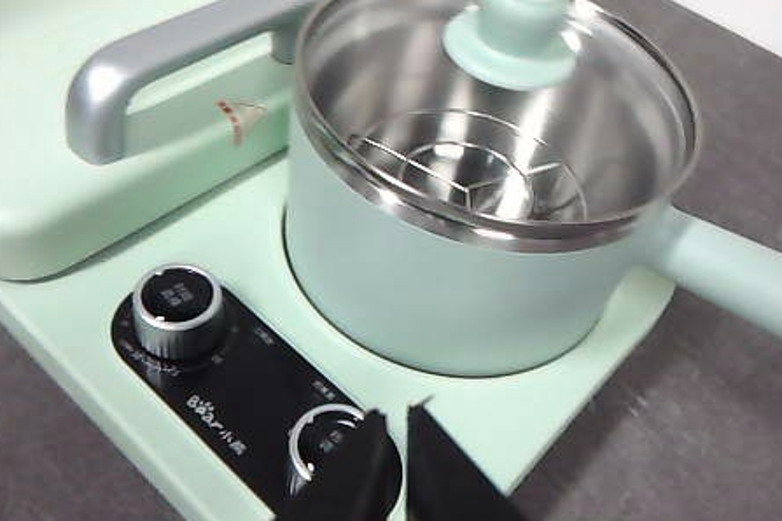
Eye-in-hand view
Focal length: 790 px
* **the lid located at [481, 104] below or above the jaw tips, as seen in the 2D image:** Above
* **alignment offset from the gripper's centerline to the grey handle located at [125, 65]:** Left: 4.1 in, up: 1.0 in
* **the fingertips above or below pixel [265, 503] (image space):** Above
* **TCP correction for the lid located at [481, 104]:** Right: 1.6 in, up: 0.0 in
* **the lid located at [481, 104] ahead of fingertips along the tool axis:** 10.4 in
